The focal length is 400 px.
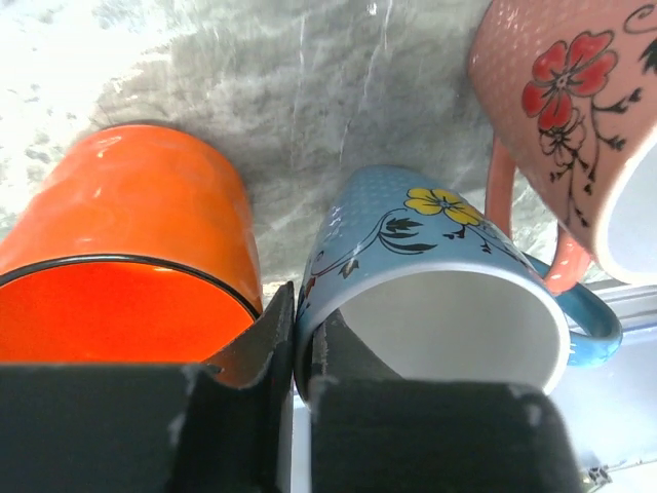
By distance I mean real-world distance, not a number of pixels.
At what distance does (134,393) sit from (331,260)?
0.304 ft

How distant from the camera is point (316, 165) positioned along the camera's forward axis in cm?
19.1

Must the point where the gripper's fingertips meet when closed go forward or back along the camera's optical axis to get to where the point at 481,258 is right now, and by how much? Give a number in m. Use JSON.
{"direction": "back", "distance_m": 0.045}

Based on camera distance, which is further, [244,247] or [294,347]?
[244,247]

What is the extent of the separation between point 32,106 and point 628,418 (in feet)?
2.29

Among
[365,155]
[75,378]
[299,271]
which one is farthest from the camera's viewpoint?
[299,271]

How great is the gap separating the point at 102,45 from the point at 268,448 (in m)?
0.15

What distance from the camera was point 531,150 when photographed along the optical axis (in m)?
0.12

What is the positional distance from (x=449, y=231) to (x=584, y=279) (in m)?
0.24

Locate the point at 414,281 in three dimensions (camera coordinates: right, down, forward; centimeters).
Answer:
(3.8, 1.4, 17.6)

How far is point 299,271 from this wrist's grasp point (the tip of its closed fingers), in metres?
0.09

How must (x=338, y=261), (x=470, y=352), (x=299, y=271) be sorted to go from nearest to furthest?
(x=338, y=261) < (x=470, y=352) < (x=299, y=271)

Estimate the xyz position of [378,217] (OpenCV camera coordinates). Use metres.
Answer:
(0.017, -0.010, 0.130)

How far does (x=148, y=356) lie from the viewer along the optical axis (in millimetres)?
166

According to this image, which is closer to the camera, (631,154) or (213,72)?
(631,154)

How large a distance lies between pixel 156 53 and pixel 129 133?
3.1 centimetres

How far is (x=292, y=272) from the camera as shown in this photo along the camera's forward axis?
235 mm

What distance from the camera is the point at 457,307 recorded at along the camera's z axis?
0.530 ft

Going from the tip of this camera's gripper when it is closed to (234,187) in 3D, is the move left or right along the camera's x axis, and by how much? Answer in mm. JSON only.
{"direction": "left", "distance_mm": 32}

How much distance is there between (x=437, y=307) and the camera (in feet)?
0.55

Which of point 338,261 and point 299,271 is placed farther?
point 299,271

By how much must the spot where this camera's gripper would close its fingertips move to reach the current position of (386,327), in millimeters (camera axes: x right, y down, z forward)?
(31, 15, 21)

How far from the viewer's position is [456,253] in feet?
0.34

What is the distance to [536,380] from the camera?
126 millimetres

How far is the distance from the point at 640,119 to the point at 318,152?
123 mm

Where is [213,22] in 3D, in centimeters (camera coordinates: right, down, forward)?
(-4.1, -8.2, 14.3)

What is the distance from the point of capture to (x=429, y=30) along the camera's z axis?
15.9 cm
